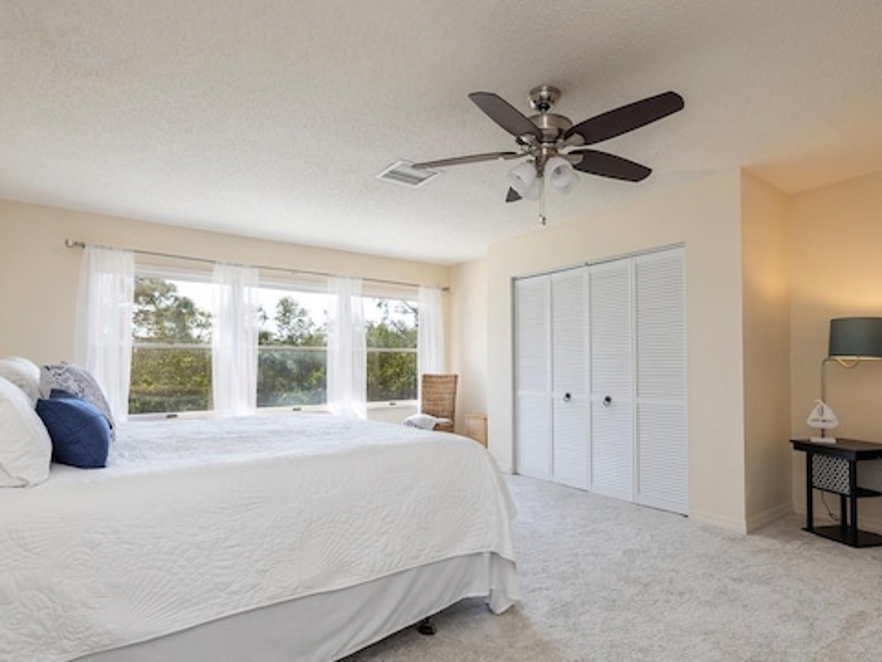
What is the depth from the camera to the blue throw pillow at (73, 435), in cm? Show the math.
Opposite edges: (45, 428), (111, 428)
Real size parallel to the image plane ~ 22.4 cm
Size in the image = 111 - 45 = 66 px
Focal length ~ 520 px
Depth = focal length * real size / size in the image = 520 * 22.4 / 66 = 176.5 cm
